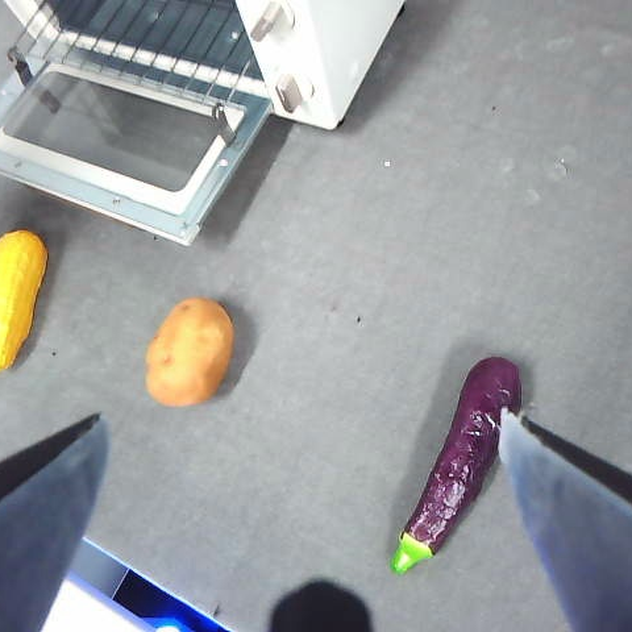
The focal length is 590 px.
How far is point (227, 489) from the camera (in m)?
0.47
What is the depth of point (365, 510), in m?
0.45
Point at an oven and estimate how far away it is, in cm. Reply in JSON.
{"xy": [321, 48], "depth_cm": 45.7}
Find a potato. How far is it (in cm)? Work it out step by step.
Position in the image: (190, 352)
Edges: (189, 298), (189, 404)
Size in pixels = 404 − 298 = 106 px
Physical size ≈ 8.7 cm
Distance = focal length × physical size ÷ size in pixels = 590 × 8.7 ÷ 106 = 48.4 cm
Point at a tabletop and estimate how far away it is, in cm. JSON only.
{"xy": [433, 225], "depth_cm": 51.8}
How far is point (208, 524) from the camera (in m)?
0.47
